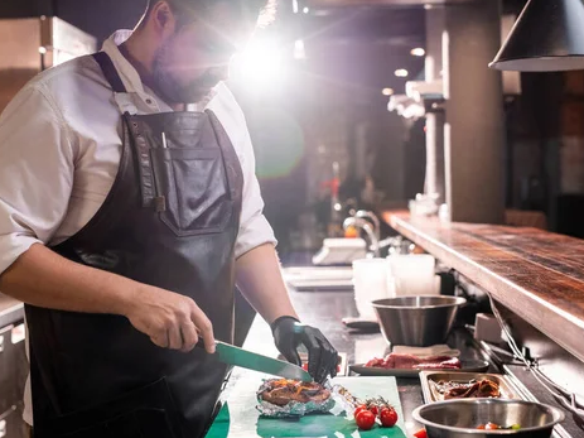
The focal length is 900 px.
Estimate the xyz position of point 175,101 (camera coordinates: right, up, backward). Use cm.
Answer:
(-30, 31, -233)

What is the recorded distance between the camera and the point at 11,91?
492 cm

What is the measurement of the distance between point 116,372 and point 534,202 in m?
10.2

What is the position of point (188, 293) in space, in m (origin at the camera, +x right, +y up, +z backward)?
(-0.25, -0.18, -2.20)

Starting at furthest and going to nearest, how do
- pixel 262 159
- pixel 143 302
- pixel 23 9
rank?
pixel 262 159
pixel 23 9
pixel 143 302

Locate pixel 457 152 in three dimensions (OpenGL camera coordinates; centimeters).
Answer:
(102, 41, -554)

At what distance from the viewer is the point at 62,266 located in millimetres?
1929

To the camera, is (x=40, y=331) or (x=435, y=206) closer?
(x=40, y=331)

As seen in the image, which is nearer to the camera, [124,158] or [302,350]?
[124,158]

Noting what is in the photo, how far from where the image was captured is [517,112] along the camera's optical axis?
1182 centimetres

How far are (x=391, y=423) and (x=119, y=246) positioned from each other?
758 millimetres

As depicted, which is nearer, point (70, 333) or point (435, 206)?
point (70, 333)

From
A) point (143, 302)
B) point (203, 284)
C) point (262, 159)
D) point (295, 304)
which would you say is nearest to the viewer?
point (143, 302)

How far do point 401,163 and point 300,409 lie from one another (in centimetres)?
946

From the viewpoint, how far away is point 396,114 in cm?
1118

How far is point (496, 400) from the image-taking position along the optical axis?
172cm

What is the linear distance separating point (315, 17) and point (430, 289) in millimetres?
5395

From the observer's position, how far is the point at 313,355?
219 cm

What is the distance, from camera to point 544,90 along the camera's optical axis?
38.8 ft

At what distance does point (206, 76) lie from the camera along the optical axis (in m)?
2.24

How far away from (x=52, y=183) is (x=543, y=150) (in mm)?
10607

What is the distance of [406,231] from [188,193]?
368 centimetres

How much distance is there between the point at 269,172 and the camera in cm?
1096
